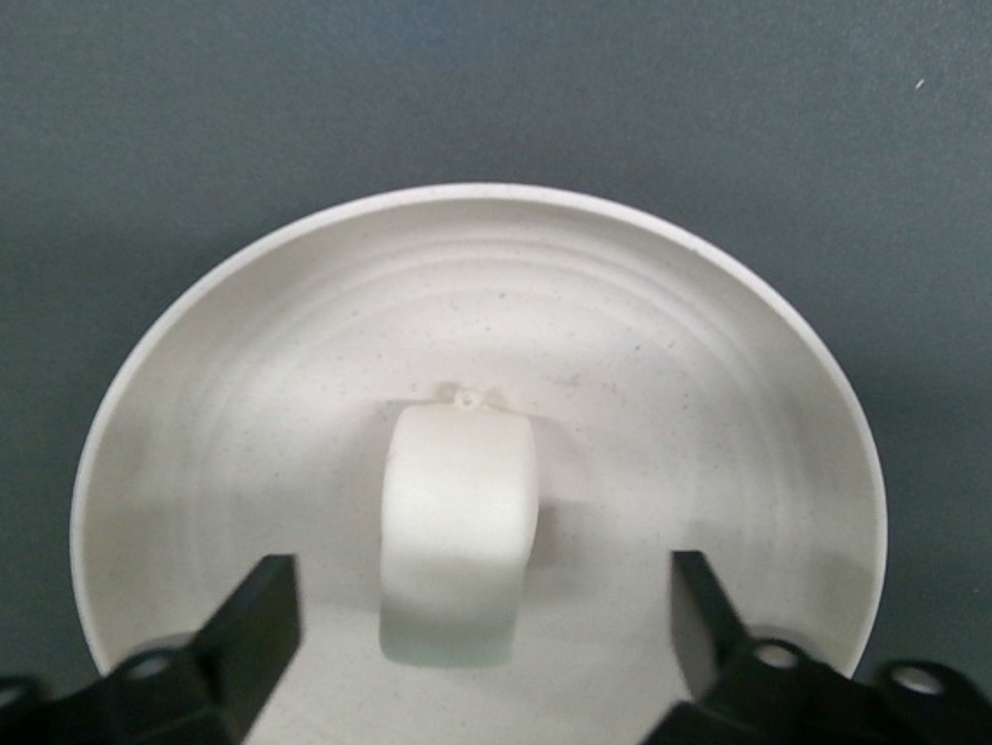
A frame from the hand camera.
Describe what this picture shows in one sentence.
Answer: A smooth, pale, rounded object sits in a round off-white dish on a dark grey surface, with two black gripper fingers at the bottom of the view.
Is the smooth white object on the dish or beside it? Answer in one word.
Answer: On
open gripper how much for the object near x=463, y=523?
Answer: 3.5 cm
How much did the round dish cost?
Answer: The photo doesn't show what the dish cost.
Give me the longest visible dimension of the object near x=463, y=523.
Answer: 6.2 cm
